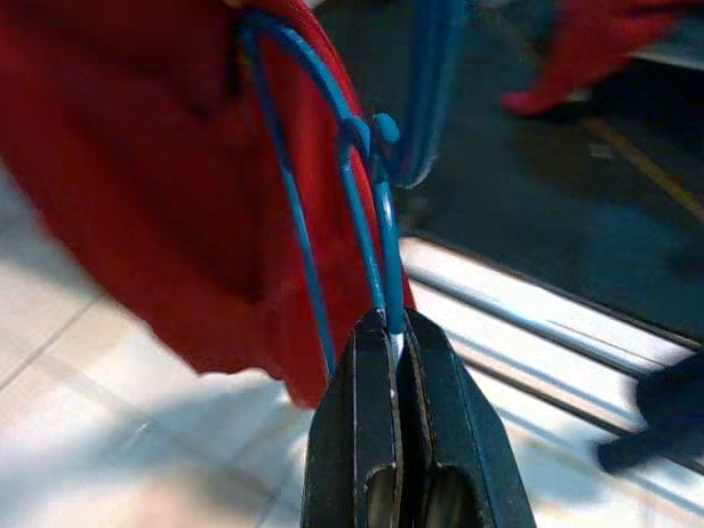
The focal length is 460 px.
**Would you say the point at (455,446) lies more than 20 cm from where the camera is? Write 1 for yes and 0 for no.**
0

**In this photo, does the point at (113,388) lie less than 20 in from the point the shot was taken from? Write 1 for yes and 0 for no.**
0

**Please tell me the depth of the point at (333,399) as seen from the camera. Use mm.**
I'd estimate 77 mm.

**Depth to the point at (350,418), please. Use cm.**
Approximately 7.1 cm.

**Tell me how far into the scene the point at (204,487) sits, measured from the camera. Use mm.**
762 mm from the camera.

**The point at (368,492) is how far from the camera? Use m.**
Maybe 0.063 m.

